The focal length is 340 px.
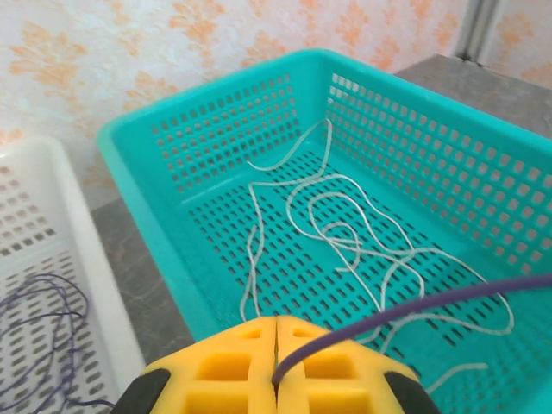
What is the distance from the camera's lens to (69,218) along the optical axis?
23.1 centimetres

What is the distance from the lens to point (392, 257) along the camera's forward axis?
290 millimetres

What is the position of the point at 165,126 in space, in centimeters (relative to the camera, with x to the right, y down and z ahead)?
(-10.5, -8.0, 33.2)

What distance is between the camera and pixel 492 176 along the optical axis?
262 mm

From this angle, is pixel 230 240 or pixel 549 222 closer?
pixel 549 222

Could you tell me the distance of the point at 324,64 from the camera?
14.63 inches

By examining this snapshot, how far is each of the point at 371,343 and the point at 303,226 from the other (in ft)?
0.406

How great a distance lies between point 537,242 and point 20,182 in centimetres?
43.3

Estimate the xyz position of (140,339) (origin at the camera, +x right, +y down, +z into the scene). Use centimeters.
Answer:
(-10.5, 10.5, 27.0)

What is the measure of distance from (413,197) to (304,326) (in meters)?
0.280

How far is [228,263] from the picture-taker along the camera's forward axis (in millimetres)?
308

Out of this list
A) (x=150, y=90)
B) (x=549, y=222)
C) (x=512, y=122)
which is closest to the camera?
(x=549, y=222)

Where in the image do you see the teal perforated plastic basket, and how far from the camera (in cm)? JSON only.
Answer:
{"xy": [172, 128], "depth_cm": 33.7}

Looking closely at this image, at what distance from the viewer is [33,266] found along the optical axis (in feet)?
1.074

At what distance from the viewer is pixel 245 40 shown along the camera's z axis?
1.245 ft

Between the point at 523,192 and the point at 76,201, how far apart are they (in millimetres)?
325

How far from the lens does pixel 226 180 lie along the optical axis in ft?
1.266

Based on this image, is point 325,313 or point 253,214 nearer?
point 325,313
